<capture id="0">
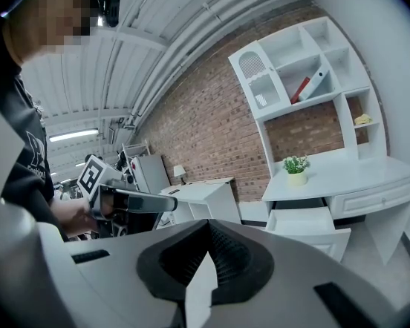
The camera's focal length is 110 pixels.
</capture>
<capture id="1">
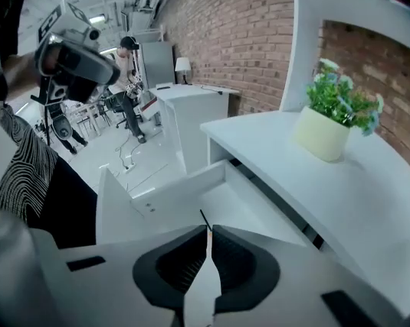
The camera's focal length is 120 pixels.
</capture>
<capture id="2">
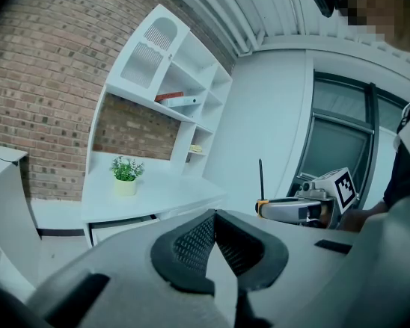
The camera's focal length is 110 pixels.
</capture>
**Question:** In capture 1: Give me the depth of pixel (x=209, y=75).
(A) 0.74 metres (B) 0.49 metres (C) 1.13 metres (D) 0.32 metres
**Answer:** (C)

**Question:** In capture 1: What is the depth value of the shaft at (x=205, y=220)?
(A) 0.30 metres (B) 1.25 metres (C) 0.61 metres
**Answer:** (A)

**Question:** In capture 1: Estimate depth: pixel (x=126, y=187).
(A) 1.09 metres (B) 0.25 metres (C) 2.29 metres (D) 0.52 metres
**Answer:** (A)

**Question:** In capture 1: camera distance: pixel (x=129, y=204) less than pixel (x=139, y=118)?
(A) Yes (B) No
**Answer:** (A)

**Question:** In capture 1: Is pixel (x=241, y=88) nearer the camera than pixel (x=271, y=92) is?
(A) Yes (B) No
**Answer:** (B)

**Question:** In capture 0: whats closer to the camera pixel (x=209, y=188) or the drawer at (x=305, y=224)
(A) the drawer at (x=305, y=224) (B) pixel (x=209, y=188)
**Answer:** (A)

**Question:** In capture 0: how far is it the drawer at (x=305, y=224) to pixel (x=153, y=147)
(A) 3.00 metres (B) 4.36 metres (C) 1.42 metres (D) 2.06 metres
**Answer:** (A)

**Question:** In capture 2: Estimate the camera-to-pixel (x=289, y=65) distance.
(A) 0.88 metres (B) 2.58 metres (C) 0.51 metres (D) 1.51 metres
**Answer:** (A)

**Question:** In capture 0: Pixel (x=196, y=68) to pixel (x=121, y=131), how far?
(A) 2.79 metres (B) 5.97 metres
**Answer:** (A)

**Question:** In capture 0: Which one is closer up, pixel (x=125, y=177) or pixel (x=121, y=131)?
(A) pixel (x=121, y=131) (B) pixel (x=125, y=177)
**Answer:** (B)

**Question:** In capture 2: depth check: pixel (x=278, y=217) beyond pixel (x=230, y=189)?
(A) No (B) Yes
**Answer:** (A)

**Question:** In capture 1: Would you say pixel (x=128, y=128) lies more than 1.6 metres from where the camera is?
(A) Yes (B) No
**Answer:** (A)

